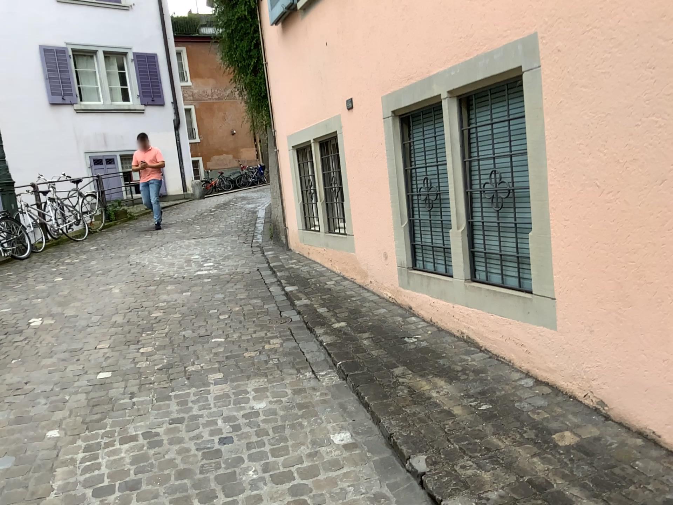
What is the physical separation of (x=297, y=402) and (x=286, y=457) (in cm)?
50

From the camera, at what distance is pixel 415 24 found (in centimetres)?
343

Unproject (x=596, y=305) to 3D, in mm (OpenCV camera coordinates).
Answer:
(1164, 229, 2443)

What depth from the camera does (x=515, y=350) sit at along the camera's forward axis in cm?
303

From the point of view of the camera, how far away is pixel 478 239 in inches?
129

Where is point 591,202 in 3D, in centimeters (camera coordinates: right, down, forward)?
(111, -21, 238)

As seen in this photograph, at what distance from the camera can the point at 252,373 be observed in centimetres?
331

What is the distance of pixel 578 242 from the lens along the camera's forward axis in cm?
248

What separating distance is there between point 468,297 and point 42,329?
3.24 metres

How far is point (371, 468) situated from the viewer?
2324 mm

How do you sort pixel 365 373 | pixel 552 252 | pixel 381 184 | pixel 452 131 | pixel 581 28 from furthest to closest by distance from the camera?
pixel 381 184 → pixel 452 131 → pixel 365 373 → pixel 552 252 → pixel 581 28

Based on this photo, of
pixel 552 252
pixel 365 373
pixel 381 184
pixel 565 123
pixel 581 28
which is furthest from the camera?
pixel 381 184

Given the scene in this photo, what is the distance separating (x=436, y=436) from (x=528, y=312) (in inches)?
35.0

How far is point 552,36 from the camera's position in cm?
243

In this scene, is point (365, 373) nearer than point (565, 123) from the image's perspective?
No

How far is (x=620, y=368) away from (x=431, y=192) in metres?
1.72

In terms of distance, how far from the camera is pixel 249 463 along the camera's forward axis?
2406 mm

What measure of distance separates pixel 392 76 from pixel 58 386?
2872mm

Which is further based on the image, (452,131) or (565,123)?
(452,131)

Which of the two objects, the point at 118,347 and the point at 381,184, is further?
the point at 381,184

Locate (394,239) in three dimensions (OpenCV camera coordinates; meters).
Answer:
(0.47, -0.10, 4.12)

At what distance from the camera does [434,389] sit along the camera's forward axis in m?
2.81

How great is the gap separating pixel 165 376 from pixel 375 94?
7.91ft
